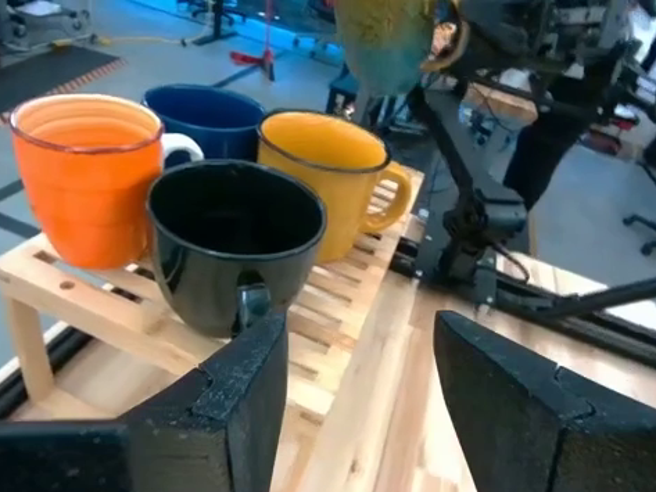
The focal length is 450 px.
The black mug is on the left or the right of the end effector?
Answer: left
What's the depth of the black mug in this frame?
Answer: 32.3 cm
